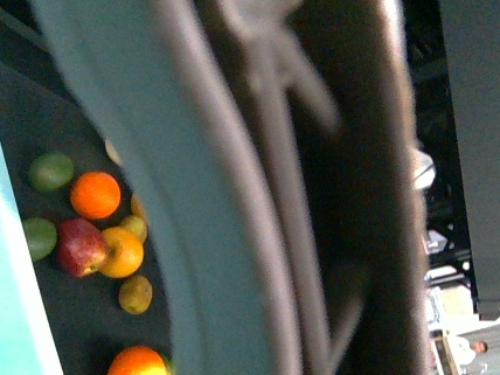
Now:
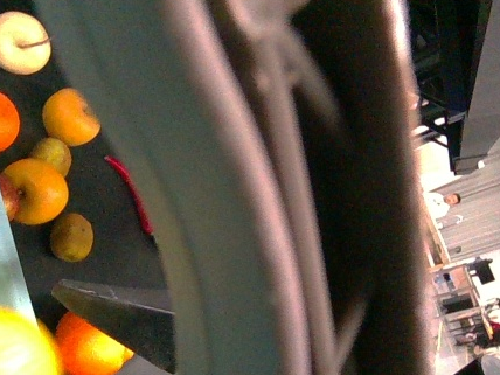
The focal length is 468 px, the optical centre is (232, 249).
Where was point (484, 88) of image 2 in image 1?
[479, 230]
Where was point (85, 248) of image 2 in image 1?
[145, 304]
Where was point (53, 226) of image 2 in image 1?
[124, 282]
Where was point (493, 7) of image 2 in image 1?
[466, 172]
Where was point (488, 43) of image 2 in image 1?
[471, 196]
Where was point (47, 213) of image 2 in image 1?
[123, 270]
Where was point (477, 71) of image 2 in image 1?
[469, 216]
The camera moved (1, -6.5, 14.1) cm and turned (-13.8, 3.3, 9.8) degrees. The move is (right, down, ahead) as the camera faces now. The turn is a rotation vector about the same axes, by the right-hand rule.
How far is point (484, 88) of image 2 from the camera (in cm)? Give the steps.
Match in image 1: (479, 230)
Lens distortion: small
Without the rotation = (479, 230) rotated by (13.8, -3.3, -9.8) degrees = (440, 75)
Shift in x = 440 − 484 = -44 px
Pixels from centre = 440 − 232 = 208 px
Depth = (focal length × move right − pixels from centre × move ahead) / shift = (468 × 1 − 208 × 14.1) / (-44) = (468 − 2932.8) / (-44) = -2464.8 / (-44) = 56.0 cm
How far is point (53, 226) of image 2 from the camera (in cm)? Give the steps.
Match in image 1: (124, 282)
Lens distortion: small
Without the rotation = (124, 282) rotated by (13.8, -3.3, -9.8) degrees = (92, 189)
Shift in x = 92 − 53 = 39 px
Pixels from centre = 92 − 232 = -140 px
Depth = (focal length × move right − pixels from centre × move ahead) / shift = (468 × 1 − (-140) × 14.1) / 39 = (468 − (-1974)) / 39 = 2442 / 39 = 62.6 cm
